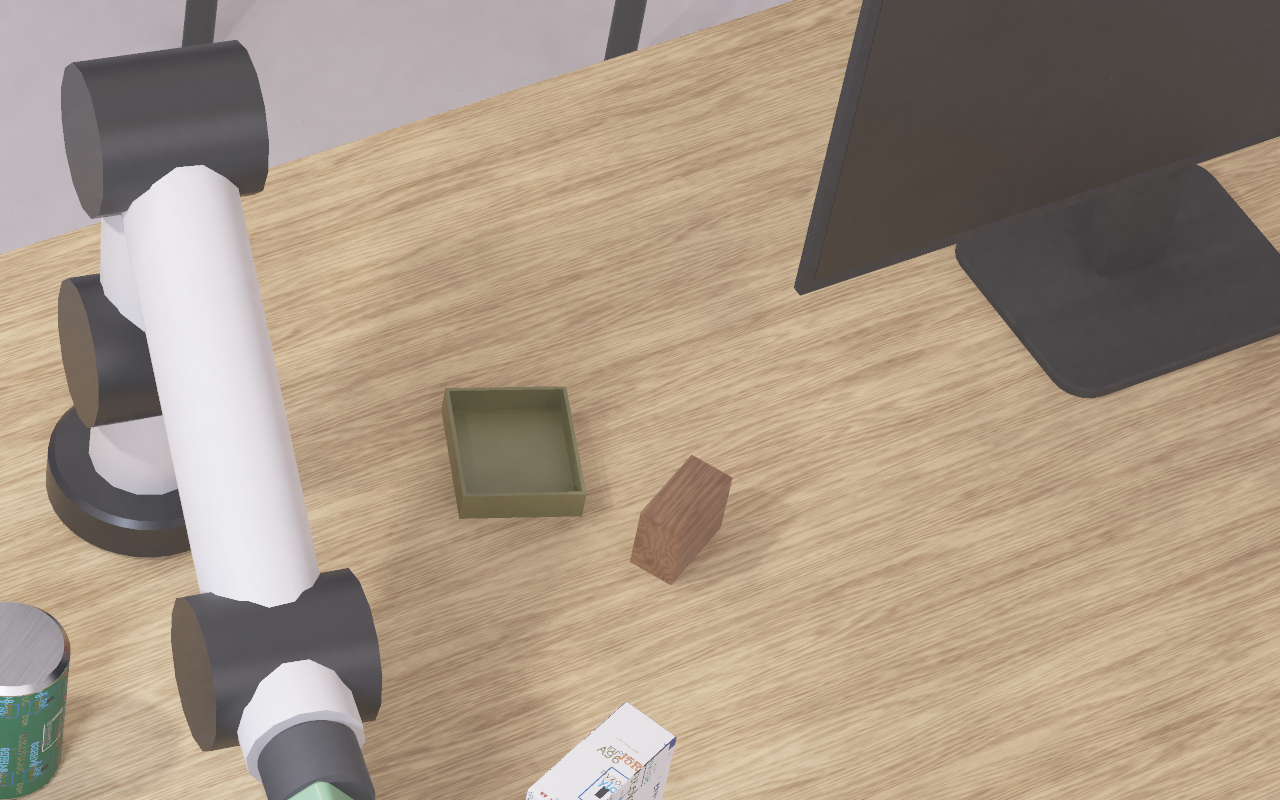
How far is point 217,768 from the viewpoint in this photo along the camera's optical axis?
3041 millimetres

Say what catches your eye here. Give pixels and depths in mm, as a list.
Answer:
- block (681, 519): 3168 mm

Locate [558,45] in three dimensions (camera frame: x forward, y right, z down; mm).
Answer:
(4486, -75, -326)

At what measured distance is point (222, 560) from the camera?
2932 millimetres

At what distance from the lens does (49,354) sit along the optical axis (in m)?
3.255

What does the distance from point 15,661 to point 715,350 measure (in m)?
0.623

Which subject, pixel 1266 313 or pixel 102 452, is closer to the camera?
pixel 102 452

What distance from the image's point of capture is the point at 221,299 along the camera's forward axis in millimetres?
2942

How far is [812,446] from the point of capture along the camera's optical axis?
3.297m

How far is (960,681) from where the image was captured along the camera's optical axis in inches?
125.03

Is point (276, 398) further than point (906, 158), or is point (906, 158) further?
point (906, 158)

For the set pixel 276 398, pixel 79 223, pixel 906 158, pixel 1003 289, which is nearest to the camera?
pixel 276 398

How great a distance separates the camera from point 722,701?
3136mm

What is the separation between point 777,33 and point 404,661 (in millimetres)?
675

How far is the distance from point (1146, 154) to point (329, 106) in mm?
1234

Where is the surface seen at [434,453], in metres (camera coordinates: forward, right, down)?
(3.244, -0.137, 0.036)

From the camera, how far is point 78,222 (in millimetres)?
4248

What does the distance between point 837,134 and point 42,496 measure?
1.858ft
